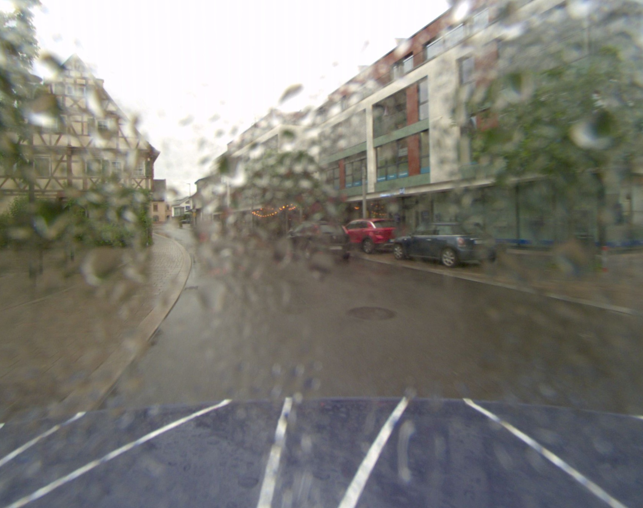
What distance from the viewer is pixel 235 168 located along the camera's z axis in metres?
41.5

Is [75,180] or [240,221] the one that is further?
[240,221]

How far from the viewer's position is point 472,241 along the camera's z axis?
1074cm

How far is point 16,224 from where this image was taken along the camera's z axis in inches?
754

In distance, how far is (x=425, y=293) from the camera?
319 inches

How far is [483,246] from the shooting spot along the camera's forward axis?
10.9m

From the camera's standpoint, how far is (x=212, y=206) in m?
44.0

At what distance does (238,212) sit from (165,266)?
118ft

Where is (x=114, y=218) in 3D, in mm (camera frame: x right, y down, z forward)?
(-13398, -2254, 21096)

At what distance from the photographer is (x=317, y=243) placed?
12.0m

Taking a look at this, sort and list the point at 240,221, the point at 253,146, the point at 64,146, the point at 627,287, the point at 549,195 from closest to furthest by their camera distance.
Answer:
the point at 627,287 < the point at 549,195 < the point at 64,146 < the point at 253,146 < the point at 240,221

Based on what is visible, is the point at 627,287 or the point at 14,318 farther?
the point at 627,287

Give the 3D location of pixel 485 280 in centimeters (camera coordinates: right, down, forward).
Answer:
(465, 73, 1061)

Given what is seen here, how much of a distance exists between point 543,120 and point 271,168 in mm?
19303

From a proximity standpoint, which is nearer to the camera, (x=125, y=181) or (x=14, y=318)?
(x=14, y=318)

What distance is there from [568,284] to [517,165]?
371cm

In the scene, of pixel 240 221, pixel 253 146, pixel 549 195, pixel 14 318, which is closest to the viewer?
pixel 14 318

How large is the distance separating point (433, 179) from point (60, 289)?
663 inches

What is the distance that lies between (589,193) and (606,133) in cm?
454

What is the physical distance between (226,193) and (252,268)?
34.2 m

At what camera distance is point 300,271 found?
10818 millimetres

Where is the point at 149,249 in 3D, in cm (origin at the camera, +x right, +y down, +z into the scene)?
(-972, -24, 1877)

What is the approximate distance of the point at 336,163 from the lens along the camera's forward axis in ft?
90.4
